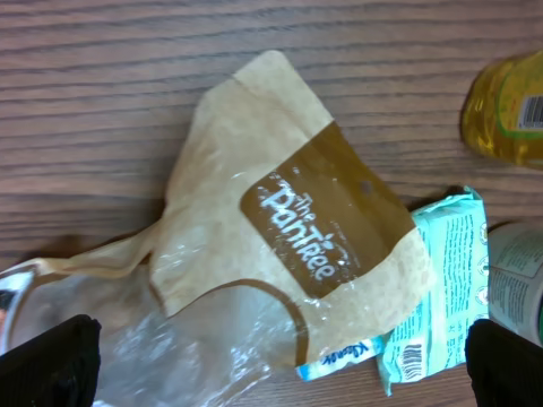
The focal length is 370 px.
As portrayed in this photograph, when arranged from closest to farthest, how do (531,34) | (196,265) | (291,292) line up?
(196,265) < (291,292) < (531,34)

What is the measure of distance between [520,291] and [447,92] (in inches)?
4.60

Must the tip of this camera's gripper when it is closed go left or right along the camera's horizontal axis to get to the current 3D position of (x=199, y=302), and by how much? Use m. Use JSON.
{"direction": "left", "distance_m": 0.035}

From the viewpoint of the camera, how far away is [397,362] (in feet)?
0.703

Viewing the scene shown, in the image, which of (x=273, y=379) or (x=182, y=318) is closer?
(x=182, y=318)

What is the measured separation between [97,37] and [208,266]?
0.408ft

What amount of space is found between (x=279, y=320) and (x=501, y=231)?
0.150 meters

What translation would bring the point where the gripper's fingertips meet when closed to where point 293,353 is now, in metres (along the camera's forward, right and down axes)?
(0.090, 0.006, 0.041)

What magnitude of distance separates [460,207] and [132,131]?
17.9 centimetres

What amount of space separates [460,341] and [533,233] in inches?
3.02

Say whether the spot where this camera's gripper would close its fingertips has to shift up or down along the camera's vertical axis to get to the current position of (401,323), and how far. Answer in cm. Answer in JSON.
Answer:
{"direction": "down", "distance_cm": 3.3}

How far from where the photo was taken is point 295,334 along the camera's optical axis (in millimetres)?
182

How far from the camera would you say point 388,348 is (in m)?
0.209

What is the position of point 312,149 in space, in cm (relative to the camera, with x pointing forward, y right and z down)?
(16.1, 1.8, -2.4)

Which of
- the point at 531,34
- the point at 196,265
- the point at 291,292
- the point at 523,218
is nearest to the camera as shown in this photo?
the point at 196,265

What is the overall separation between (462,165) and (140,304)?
7.61 inches

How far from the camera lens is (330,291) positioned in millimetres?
179

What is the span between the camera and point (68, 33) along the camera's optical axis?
7.06 inches

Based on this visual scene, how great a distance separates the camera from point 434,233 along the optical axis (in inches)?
7.54

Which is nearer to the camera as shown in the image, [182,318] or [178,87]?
[182,318]

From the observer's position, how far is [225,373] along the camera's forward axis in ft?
0.579

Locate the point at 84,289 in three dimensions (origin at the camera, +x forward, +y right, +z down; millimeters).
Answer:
(169, -84, 39)

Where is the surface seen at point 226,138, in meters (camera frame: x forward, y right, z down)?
(0.151, -0.018, -0.027)

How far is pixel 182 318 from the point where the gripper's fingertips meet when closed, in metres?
0.071

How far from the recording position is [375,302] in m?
0.184

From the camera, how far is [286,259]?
0.552 ft
